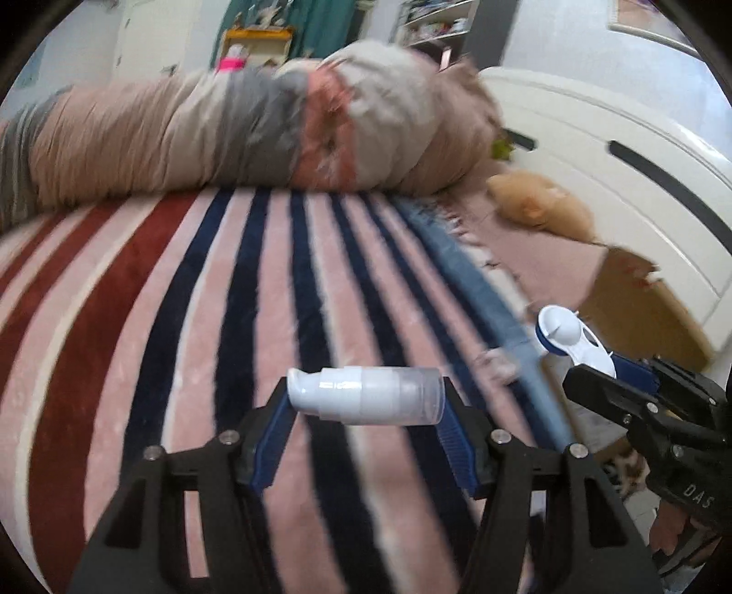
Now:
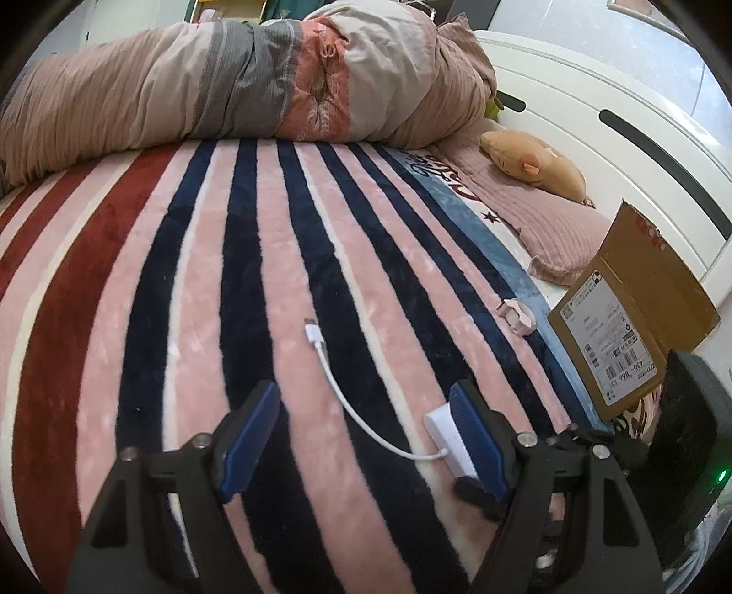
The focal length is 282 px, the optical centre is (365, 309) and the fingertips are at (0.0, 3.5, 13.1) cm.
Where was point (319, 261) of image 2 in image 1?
[309, 311]
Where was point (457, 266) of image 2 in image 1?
[442, 318]
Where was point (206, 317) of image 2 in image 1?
[206, 356]
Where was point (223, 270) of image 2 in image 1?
[225, 316]
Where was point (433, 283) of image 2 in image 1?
[414, 336]
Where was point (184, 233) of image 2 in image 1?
[196, 278]
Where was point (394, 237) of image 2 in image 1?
[383, 290]
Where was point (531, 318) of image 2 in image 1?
[512, 368]
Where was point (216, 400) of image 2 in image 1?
[205, 424]
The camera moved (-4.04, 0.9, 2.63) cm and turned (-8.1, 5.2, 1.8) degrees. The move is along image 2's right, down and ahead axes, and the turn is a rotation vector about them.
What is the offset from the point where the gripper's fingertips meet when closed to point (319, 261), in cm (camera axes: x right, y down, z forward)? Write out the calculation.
Match in image 1: (309, 311)
Lens distortion: small
With the camera's turn undone = (309, 311) rotated by (8.1, -5.2, -1.8) degrees = (281, 273)
Parallax in x = 281 - 319 = -38 px
Pixels from centre = 281 - 365 = -84 px
Depth = (focal length × move right - pixels from centre × move ahead) / parallax = (282 × (-4.04) - (-84) × 2.63) / (-38) = (-1139.28 - (-220.92)) / (-38) = -918.36 / (-38) = 24.2 cm
Right of the camera = (x - centre x) × depth / focal length = (319 - 365) × 24.2 / 282 = -3.9 cm
Down from the camera = (y - centre y) × depth / focal length = (261 - 309) × 24.2 / 282 = -4.1 cm
From the fingertips = (right, down, depth) - fingertips = (-3.9, -4.1, 24.2) - (0.0, 3.5, 13.1) = (-3.9, -7.6, 11.1) cm
Would closing now pinch that exact spot? no
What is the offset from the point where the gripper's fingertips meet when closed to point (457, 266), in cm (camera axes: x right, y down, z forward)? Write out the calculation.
Match in image 1: (442, 318)
Lens distortion: small
With the camera's turn undone = (442, 318) rotated by (8.1, -5.2, -1.8) degrees = (415, 276)
Parallax in x = 415 - 457 = -42 px
Pixels from centre = 415 - 365 = 50 px
Depth = (focal length × move right - pixels from centre × move ahead) / parallax = (282 × (-4.04) - 50 × 2.63) / (-42) = (-1139.28 - 131.5) / (-42) = -1270.78 / (-42) = 30.3 cm
Right of the camera ≈ 10.4 cm
Down from the camera ≈ -4.9 cm
From the fingertips = (right, down, depth) - fingertips = (10.4, -4.9, 30.3) - (0.0, 3.5, 13.1) = (10.4, -8.4, 17.2) cm
Would closing now pinch that exact spot? no
